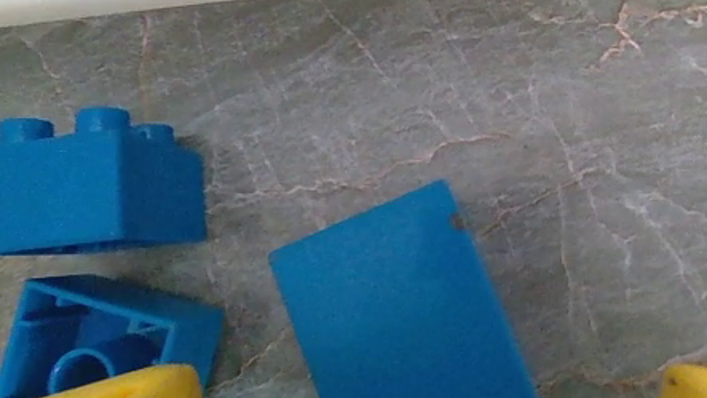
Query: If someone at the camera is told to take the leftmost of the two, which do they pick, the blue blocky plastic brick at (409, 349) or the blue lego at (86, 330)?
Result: The blue lego
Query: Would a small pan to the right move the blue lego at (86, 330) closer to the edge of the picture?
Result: Yes
